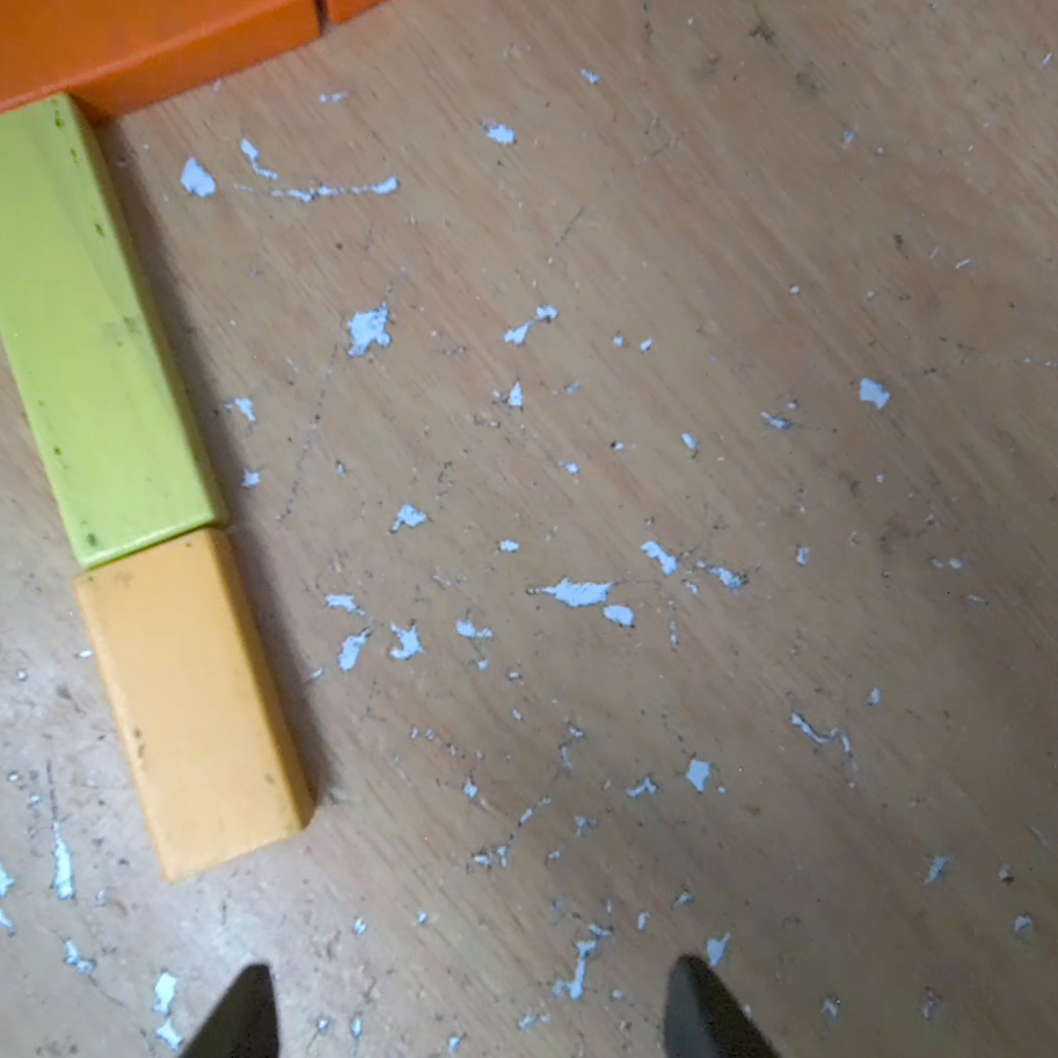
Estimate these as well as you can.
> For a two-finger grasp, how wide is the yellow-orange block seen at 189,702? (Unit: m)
Close to 0.031 meters.
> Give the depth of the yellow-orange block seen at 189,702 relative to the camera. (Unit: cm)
Roughly 15.4 centimeters from the viewpoint.
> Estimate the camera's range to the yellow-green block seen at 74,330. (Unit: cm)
Depth: 16.0 centimeters.
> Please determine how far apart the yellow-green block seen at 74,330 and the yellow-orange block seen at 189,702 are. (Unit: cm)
Looks like 7.5 centimeters.
